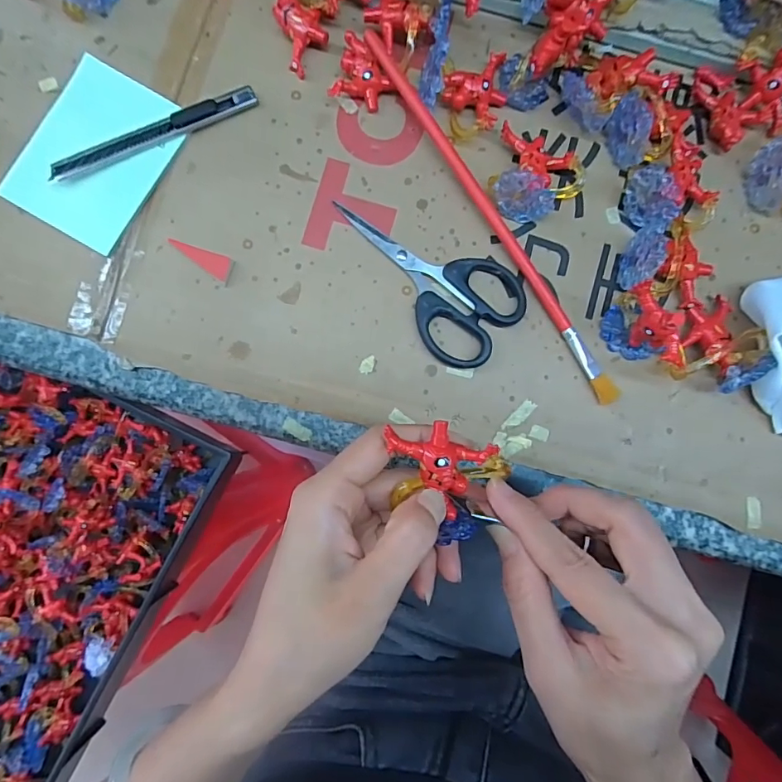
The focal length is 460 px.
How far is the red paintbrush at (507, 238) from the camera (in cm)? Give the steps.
Edge pixels: (372, 30), (613, 402)
Real size across the line of sight ≈ 26.6 cm
Apparent size = √((613 − 372)² + (402 − 30)²) = 443 px
Distance from the camera = focal length × real size / apparent size = 460 × 26.6 / 443 = 27.6 cm
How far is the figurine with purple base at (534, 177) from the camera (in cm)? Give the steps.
Edge pixels: (508, 122), (508, 220)
Real size across the line of sight ≈ 5.8 cm
Apparent size = 220 − 122 = 98 px
Distance from the camera = focal length × real size / apparent size = 460 × 5.8 / 98 = 27.2 cm
